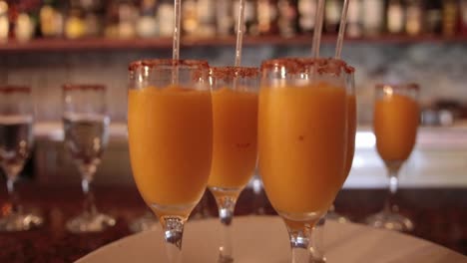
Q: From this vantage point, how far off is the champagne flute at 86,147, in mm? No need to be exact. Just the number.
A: 855
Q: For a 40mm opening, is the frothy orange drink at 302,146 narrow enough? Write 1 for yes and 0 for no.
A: 0
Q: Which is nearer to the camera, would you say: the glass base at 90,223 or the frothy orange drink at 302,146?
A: frothy orange drink
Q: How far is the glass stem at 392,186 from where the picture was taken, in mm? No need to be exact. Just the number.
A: 889
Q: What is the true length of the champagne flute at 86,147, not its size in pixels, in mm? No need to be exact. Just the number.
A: 161
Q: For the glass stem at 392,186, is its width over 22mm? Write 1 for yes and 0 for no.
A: 0
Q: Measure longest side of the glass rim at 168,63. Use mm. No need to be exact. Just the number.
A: 64
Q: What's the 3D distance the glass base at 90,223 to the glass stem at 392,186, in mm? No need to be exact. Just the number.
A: 340
